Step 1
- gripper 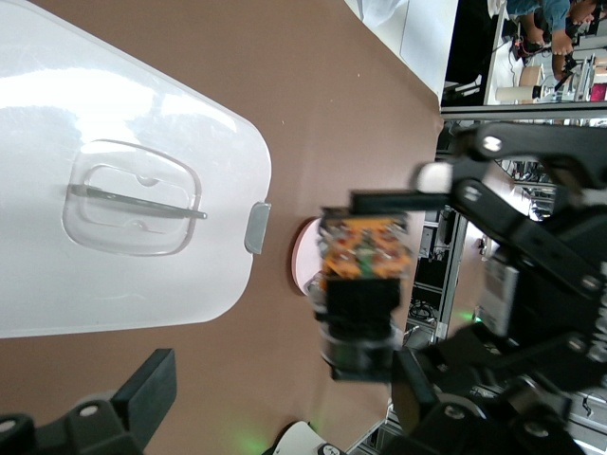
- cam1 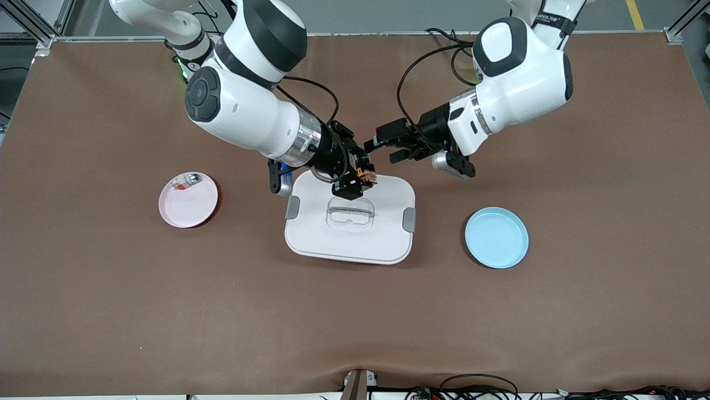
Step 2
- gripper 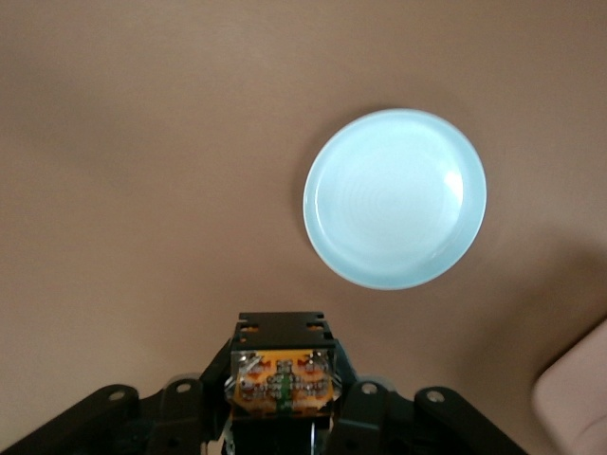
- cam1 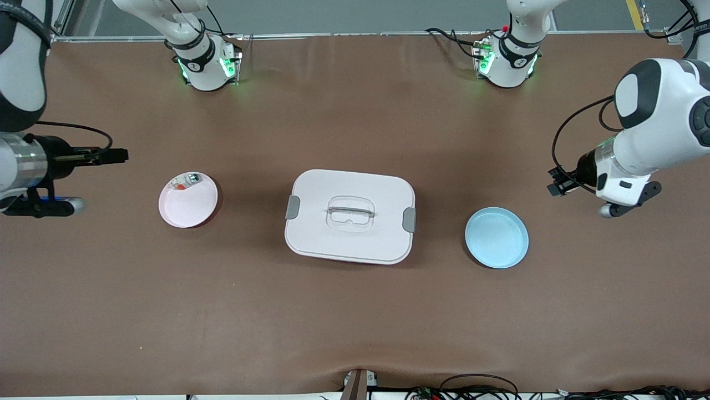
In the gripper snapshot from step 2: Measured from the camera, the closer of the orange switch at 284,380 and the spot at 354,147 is the orange switch at 284,380.
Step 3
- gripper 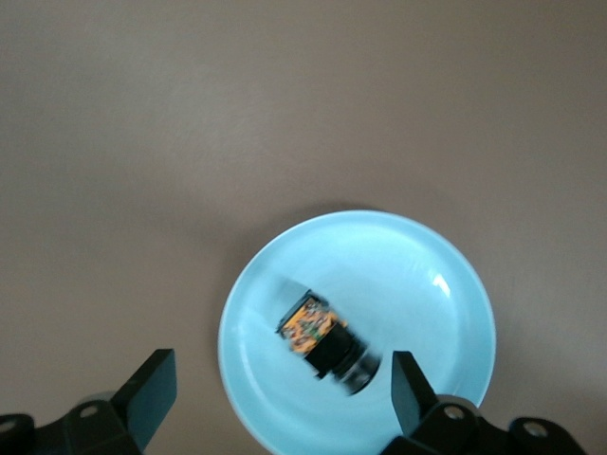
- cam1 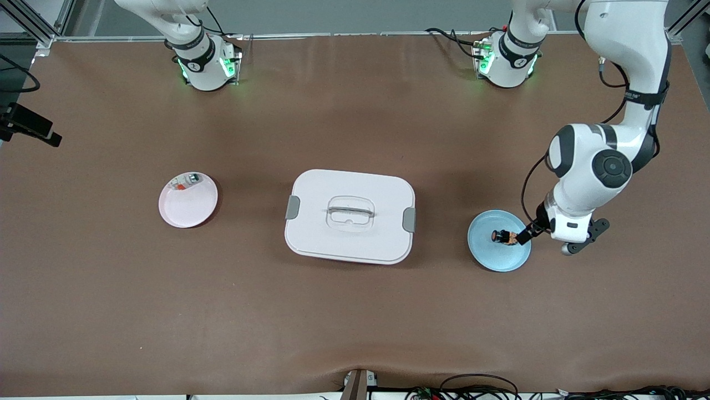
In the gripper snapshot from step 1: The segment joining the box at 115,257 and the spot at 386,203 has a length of 0.253 m.
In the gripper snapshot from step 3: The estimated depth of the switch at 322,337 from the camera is 0.235 m.
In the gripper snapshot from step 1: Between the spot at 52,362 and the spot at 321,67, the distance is 0.662 m.
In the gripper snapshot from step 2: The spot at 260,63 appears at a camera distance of 0.355 m.
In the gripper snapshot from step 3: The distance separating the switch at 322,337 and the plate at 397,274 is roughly 0.070 m.
